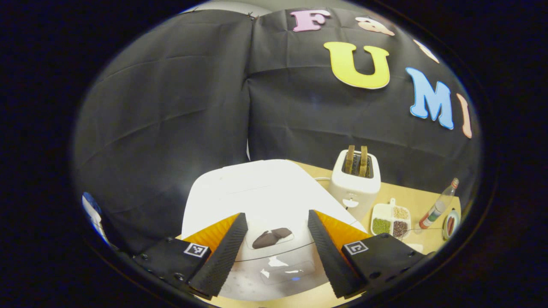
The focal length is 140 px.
- Has the surface at (302, 126) got more than 0.8 m of space between it and the camera?
A: Yes
B: No
- B
- whats closer to the camera the surface at (177, 147) or the surface at (229, 100)
A: the surface at (177, 147)
B: the surface at (229, 100)
- A
- Tell me the distance from the viewpoint to the surface at (270, 143).
A: 0.523 m
B: 0.748 m
- B
- For the surface at (332, 225) and the surface at (224, 68), which is farther from the camera?
A: the surface at (224, 68)
B: the surface at (332, 225)
- A
- From the camera, how far is the surface at (355, 230)?
A: 0.089 m
B: 0.045 m
- A
